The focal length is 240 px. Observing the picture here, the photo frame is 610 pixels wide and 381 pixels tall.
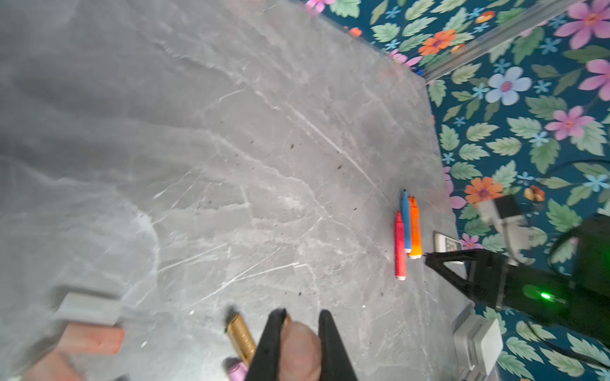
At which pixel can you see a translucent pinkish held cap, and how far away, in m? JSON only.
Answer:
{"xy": [299, 353], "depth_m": 0.072}

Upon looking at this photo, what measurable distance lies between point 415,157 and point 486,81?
31.6 cm

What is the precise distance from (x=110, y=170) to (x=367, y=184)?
365 millimetres

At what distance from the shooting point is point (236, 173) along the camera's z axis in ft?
0.895

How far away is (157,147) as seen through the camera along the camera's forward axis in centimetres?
22.6

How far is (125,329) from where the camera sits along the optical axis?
0.617 feet

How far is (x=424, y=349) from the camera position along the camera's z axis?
1.505 feet

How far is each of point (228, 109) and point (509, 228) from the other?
396 mm

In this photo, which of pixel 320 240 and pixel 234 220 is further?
pixel 320 240

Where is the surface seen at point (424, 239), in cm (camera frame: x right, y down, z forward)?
(26.7, 10.4, 53.4)

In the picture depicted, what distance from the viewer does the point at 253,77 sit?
0.313m

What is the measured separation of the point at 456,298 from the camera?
23.16 inches

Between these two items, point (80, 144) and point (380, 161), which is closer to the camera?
point (80, 144)

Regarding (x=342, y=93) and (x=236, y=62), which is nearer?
(x=236, y=62)

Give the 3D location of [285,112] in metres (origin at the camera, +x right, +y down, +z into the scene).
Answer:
(-0.029, -0.103, 0.337)

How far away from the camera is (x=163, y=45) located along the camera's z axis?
0.247 metres

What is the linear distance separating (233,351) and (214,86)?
26.9 centimetres

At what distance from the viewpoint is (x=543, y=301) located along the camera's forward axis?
0.278 m
